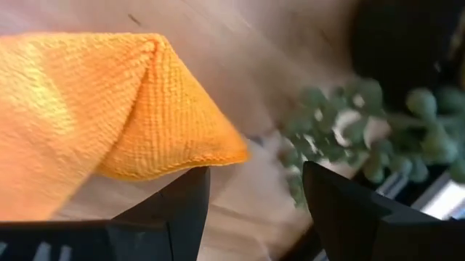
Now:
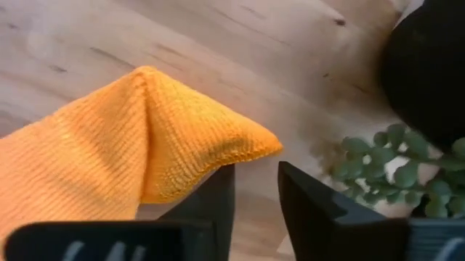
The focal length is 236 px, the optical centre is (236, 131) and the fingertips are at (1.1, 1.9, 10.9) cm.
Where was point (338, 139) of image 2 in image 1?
[294, 91]
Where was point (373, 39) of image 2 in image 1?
out of view
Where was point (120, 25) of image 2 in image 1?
out of view
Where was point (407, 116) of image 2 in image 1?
[368, 70]
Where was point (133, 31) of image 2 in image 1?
out of view
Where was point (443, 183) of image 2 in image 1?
[387, 142]
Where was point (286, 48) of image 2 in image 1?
out of view
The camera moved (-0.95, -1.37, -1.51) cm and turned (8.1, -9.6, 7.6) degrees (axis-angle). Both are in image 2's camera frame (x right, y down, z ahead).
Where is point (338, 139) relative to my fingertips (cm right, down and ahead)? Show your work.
In image 1: (294, 91)
Lens distortion: small
Corrected for the turn = (294, 91) rotated by (-8.1, 9.6, -7.6) degrees = (333, 113)
Parallax in y = 113 - 139 = -26 px
Pixels from centre = 113 - 131 = -18 px
Depth = (focal length * move down - pixels from centre * move ahead) / parallax = (236 * (-1.37) - (-18) * (-1.51)) / (-26) = (-323.32 - 27.18) / (-26) = -350.5 / (-26) = 13.5 cm
Right of the camera = (x - centre x) * depth / focal length = (338 - 236) * 13.5 / 236 = 5.8 cm
Down from the camera = (y - centre y) * depth / focal length = (139 - 131) * 13.5 / 236 = 0.5 cm
From the fingertips = (right, down, depth) - fingertips = (5.8, 0.5, 13.5) - (1.1, 1.9, 10.9) = (4.7, -1.4, 2.6) cm
Would the fingertips close on that exact spot? no
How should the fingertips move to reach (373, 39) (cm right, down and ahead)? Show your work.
In image 1: out of view, so can't triangulate
Depth ≈ 12.3 cm
Right of the camera = (x - centre x) * depth / focal length = (373 - 236) * 12.3 / 236 = 7.1 cm
Down from the camera = (y - centre y) * depth / focal length = (39 - 131) * 12.3 / 236 = -4.8 cm
From the fingertips = (right, down, depth) - fingertips = (7.1, -4.8, 12.3) - (1.1, 1.9, 10.9) = (6.0, -6.7, 1.4) cm
Would the fingertips close on that exact spot? no
